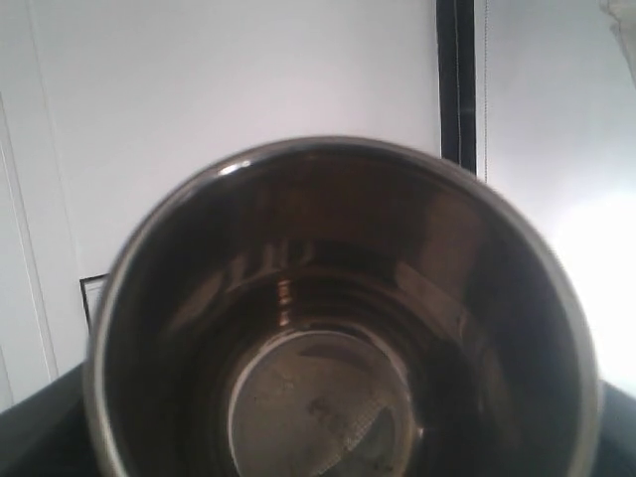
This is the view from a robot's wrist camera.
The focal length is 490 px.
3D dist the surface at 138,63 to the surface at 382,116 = 44.8 cm.
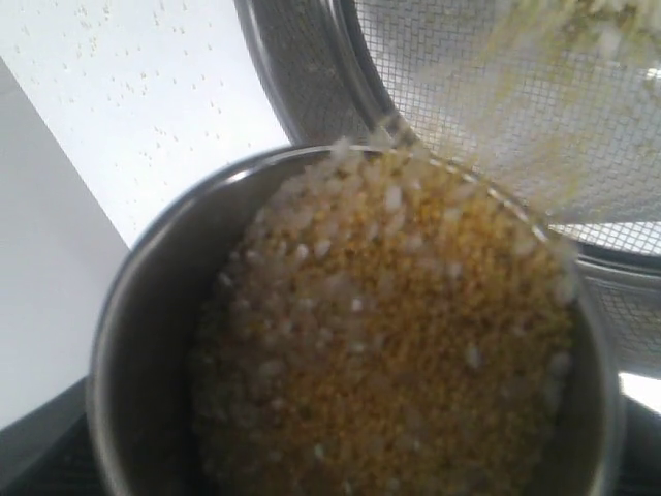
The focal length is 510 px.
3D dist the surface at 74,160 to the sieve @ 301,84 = 30.5 cm.
